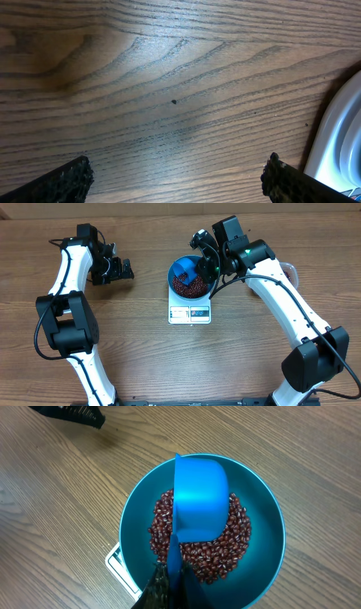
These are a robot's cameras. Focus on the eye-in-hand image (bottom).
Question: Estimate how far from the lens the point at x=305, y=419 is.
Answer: Around 28.6 cm.

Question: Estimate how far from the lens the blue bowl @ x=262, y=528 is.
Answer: Around 20.8 cm.

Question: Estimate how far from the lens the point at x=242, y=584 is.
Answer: Around 20.0 cm.

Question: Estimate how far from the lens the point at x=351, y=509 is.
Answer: Around 25.5 cm.

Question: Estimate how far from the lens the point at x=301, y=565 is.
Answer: Around 25.4 cm.

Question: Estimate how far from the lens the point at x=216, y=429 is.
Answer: Around 30.7 cm.

